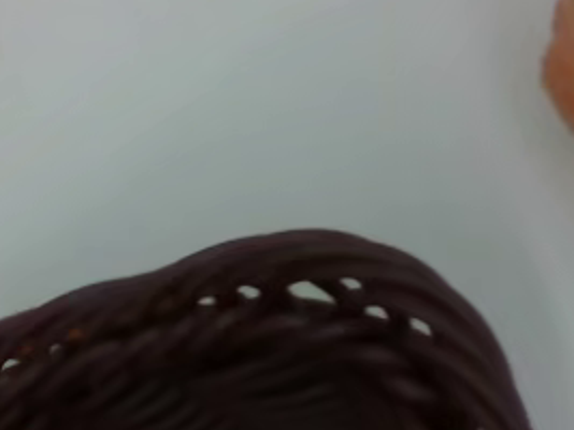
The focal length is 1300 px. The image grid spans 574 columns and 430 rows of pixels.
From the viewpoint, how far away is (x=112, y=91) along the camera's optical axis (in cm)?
44.5

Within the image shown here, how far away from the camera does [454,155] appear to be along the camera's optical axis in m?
0.41

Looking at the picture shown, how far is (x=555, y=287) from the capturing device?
0.39 meters

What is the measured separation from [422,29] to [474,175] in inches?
2.12

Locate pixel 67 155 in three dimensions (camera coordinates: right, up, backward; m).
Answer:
(-0.074, 0.020, -0.441)

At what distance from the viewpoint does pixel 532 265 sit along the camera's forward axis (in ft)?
1.28

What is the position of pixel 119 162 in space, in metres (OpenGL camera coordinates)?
(-0.056, 0.018, -0.436)

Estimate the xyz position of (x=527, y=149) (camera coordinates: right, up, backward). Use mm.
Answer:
(74, 20, -404)

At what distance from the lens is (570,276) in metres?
0.39

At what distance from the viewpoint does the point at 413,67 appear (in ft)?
1.39

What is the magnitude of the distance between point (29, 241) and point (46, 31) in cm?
7.6

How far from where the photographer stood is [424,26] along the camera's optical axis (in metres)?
0.43

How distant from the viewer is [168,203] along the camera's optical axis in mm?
427

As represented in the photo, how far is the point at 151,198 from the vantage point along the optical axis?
1.406 ft
